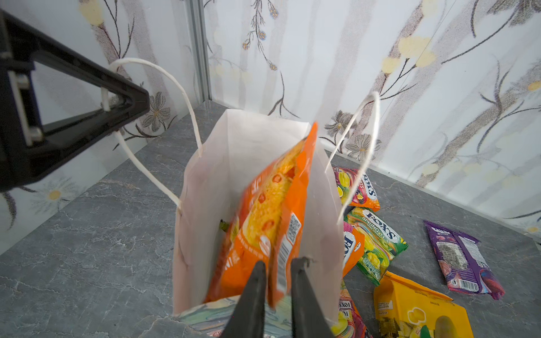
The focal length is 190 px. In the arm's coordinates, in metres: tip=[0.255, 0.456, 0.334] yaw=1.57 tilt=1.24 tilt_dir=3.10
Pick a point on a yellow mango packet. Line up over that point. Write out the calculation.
Yellow mango packet: at (416, 312)
Where the gripper would land: (276, 272)
Offset right in the image ≈ 0.272 m
Offset up in the image ≈ 0.030 m (as if seen from straight overhead; perspective puts the point's pixel below the landing spot)
Image right, in the arm's axes = (cos(yaw), sin(yaw)) = (cos(1.57), sin(1.57)) = (0.001, 1.000)
Image up, in the arm's axes = (-sin(yaw), cos(yaw)) = (-1.000, 0.001)
Move = offset right × image right + offset up × image up = 0.272 × (0.001, 1.000) + 0.030 × (-1.000, 0.001) = (-0.030, 0.272) m
Goal = tip + move = (0.255, 0.456) + (-0.030, 0.272) = (0.225, 0.728) m
Distance to move = √((-0.030)² + 0.272²) = 0.274 m
Lined up to begin with (within 0.02 m)? 0.274 ≥ 0.02, so no
